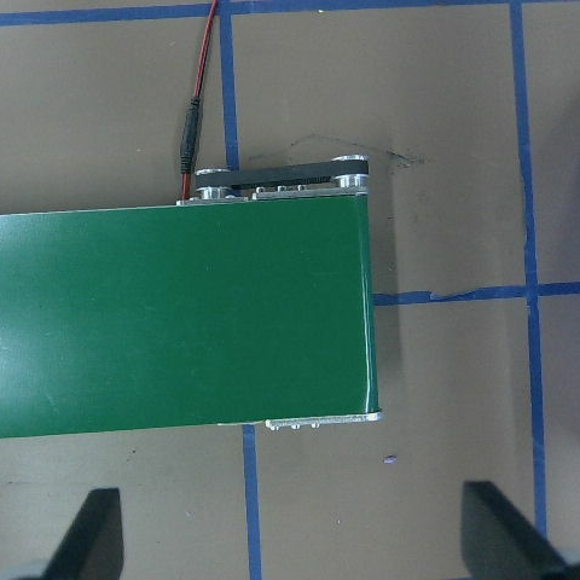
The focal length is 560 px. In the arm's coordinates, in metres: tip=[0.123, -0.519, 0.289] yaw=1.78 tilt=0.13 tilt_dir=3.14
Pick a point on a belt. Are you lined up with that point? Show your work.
Belt: pixel (99, 313)
Where the gripper would land: (255, 385)
Error right in the image ≈ -0.106 m
Error up in the image ≈ 0.051 m
Image right, in the arm's axes = (cos(yaw), sin(yaw)) = (cos(1.78), sin(1.78)) = (-0.208, 0.978)
Image up, in the arm's axes = (-sin(yaw), cos(yaw)) = (-0.978, -0.208)
Move = error right × image right + error up × image up = -0.106 × (-0.208, 0.978) + 0.051 × (-0.978, -0.208) = (-0.028, -0.114) m
Goal = tip + move = (0.123, -0.519) + (-0.028, -0.114) = (0.095, -0.633) m
Distance to move = √((-0.028)² + (-0.114)²) = 0.117 m
Lined up (within 0.02 m)? 0.117 ≥ 0.02, so no
